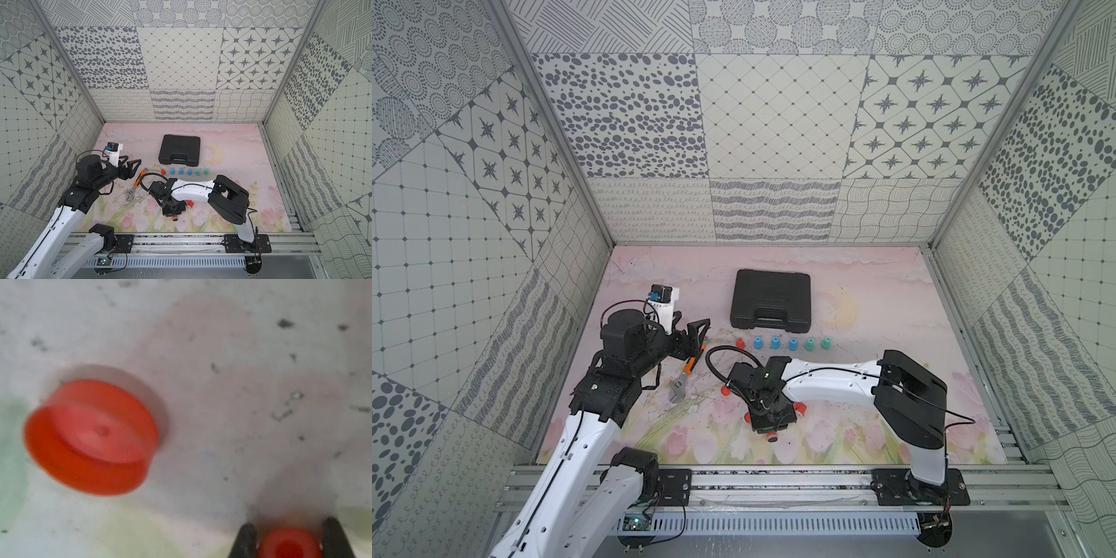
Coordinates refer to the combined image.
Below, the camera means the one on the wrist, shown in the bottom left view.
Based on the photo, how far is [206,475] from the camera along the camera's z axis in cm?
9.3

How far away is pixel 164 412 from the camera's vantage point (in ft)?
0.27

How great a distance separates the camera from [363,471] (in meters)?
0.08

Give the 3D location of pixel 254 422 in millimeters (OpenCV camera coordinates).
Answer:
(15, 1, 78)

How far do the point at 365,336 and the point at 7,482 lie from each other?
0.10 metres

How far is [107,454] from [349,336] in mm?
63

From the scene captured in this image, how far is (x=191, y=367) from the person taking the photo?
73 mm

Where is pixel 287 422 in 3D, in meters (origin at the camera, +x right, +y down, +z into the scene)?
(0.022, 0.001, 0.076)

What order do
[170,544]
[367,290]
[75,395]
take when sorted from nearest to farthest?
[367,290] → [75,395] → [170,544]

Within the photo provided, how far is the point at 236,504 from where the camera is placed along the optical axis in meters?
0.10

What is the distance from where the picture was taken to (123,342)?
0.07 metres

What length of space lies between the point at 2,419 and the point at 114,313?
44 mm

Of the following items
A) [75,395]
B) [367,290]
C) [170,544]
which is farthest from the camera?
[170,544]

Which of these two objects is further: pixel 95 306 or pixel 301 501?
pixel 301 501

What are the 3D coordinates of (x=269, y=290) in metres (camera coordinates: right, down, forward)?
(0.014, -0.021, 0.057)

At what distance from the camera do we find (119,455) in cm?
9.3

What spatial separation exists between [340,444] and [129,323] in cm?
5.1

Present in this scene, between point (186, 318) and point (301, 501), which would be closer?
point (186, 318)

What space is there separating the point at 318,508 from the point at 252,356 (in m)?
0.05

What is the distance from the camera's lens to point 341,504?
88 millimetres

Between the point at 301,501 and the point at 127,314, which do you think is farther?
the point at 301,501

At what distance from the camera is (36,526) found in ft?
0.41
